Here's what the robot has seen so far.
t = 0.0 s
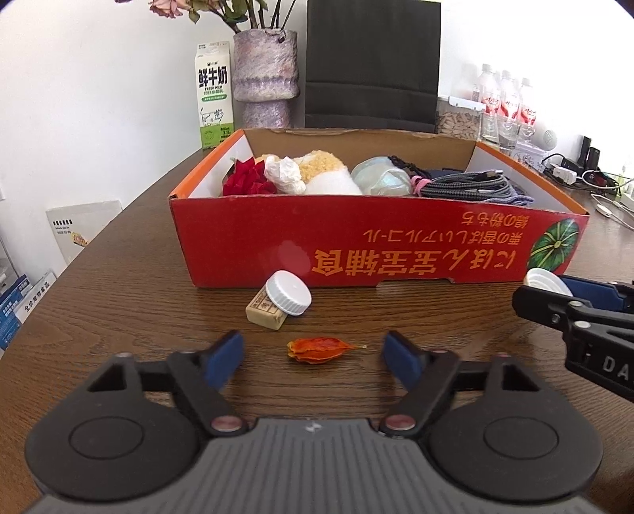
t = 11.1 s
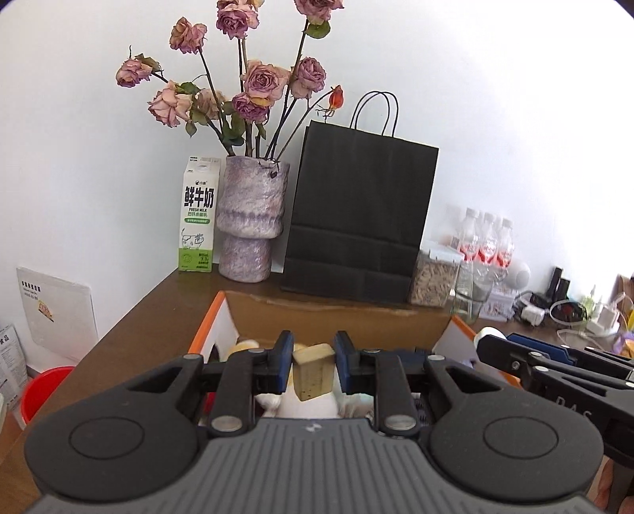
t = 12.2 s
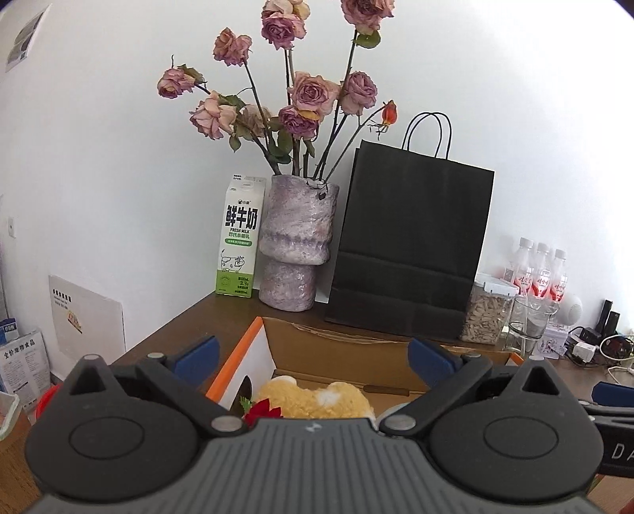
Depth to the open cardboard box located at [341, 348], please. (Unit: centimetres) 32.2 cm
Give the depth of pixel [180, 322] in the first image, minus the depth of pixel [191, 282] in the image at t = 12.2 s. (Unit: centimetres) -49.5 cm
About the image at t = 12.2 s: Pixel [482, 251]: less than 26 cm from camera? no
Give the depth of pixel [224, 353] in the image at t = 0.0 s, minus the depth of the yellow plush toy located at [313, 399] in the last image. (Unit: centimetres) -10.3 cm
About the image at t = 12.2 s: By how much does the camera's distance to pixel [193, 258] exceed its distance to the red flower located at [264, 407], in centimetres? 47.6 cm
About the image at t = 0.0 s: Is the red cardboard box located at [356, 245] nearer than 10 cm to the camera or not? no
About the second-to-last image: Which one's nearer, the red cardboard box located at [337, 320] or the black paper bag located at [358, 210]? the red cardboard box
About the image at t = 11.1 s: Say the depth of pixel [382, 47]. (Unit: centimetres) 52.5 cm
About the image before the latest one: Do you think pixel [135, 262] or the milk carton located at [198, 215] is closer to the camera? the milk carton located at [198, 215]
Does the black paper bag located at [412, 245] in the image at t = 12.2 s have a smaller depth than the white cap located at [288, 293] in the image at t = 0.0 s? no
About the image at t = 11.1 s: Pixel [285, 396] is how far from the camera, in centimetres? 23.9 cm
